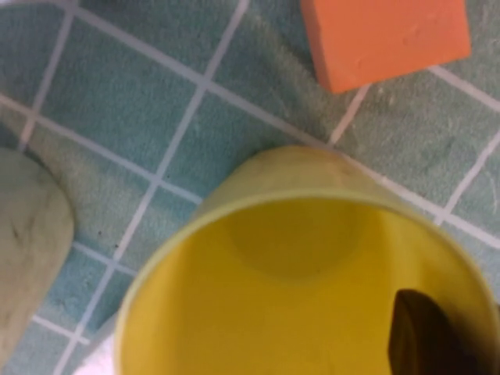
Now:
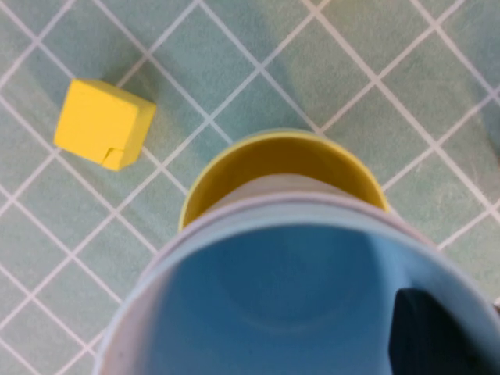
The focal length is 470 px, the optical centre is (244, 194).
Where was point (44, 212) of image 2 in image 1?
out of view
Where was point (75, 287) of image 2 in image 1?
out of view
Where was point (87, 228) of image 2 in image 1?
out of view
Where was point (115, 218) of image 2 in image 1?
out of view
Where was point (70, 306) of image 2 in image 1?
out of view
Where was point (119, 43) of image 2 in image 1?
out of view
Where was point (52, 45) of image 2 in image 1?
out of view
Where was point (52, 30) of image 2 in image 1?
out of view
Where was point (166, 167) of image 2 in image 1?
out of view
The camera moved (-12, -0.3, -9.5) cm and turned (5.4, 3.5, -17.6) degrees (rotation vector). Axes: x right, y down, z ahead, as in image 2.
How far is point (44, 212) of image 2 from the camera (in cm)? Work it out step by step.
In image 1: out of view, so can't triangulate
Depth ≈ 30.9 cm
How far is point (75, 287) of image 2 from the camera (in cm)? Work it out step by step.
In image 1: out of view, so can't triangulate
Depth ≈ 31.8 cm
